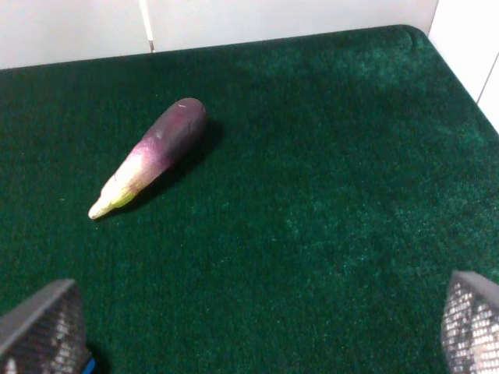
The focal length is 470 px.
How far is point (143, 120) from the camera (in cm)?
57.0
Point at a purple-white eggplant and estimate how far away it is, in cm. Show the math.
Pixel: (150, 156)
Opposite edges: (98, 217), (201, 103)
Span in pixels = √((201 - 98)² + (217 - 103)²) = 154 px
Real span ≈ 16.5 cm
Distance = focal length · real span / span in pixels = 470 · 16.5 / 154 = 50.4 cm
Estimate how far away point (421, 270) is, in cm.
43.5
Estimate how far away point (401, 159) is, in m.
0.527
